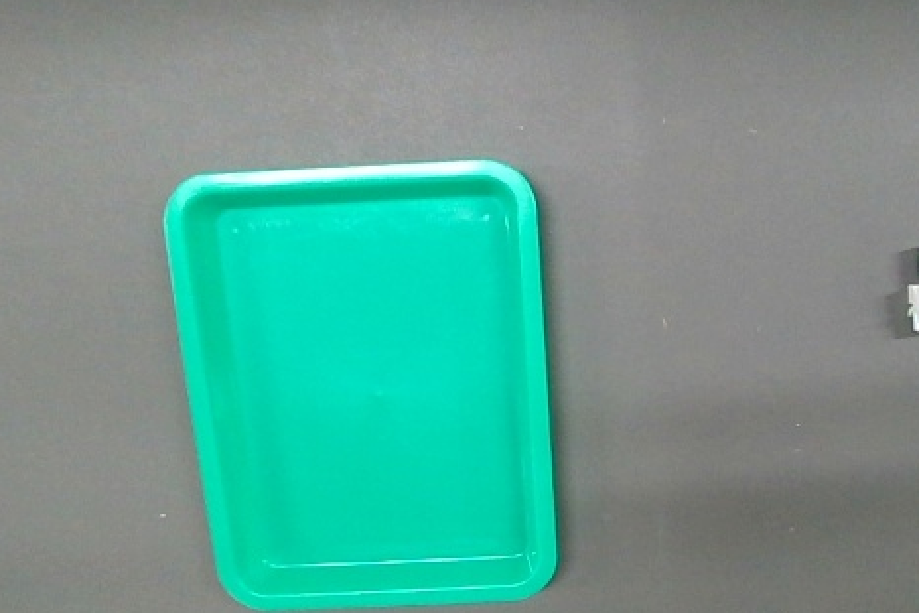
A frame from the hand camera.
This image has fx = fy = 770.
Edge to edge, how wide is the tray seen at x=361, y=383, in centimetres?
26.7 centimetres
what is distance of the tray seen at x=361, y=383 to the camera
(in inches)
23.0 inches
